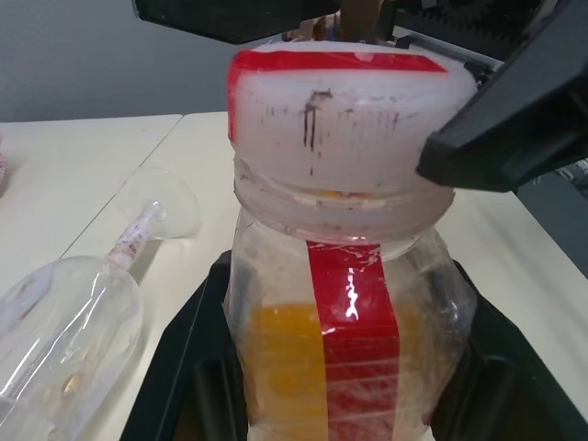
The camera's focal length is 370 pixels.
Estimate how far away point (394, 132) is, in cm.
5.2
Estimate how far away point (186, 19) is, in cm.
8.2
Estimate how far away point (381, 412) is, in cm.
6.2
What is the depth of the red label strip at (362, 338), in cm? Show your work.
True size ~ 1.1 cm
Edge pixels: (323, 343), (397, 334)
Size in the image = sqrt((397 - 323)**2 + (343 - 334)**2) = 75 px
Distance from the camera = focal length * true size / size in the image = 370 * 1.1 / 75 = 5.4 cm
